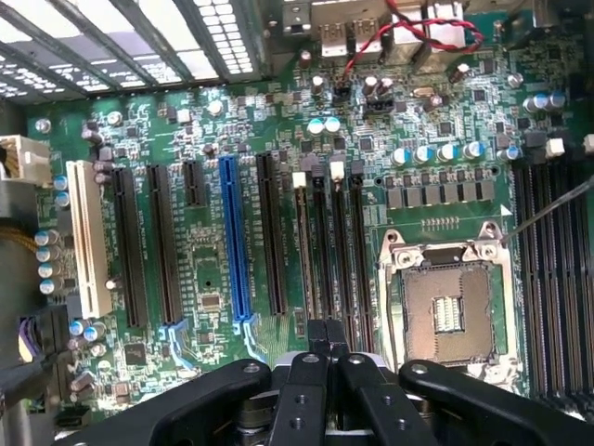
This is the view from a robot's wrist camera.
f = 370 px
camera-to-processor socket distance: 207 mm
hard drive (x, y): No hard drive in this image
